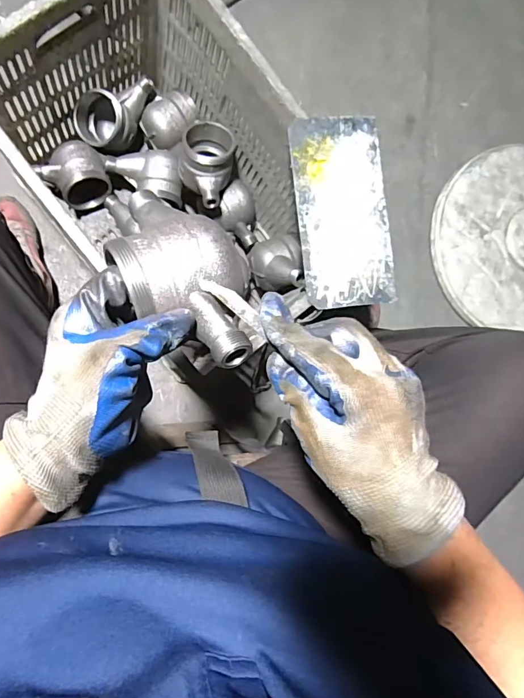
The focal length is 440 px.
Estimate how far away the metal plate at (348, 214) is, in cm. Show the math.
Endpoints: (330, 117), (353, 307)
True span ≈ 23.7 cm
Span in pixels = sqrt((353 - 330)^2 + (307 - 117)^2) = 191 px
Distance = focal length * true span / span in pixels = 440 * 23.7 / 191 = 54.6 cm
